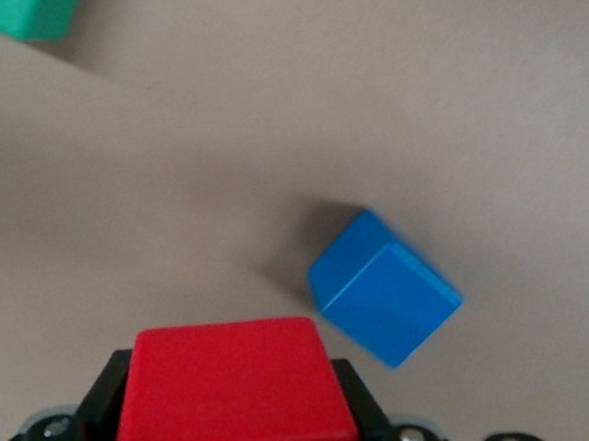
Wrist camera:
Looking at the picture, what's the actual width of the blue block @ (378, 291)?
Around 7 cm across.
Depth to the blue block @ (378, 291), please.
Roughly 25 cm from the viewpoint.
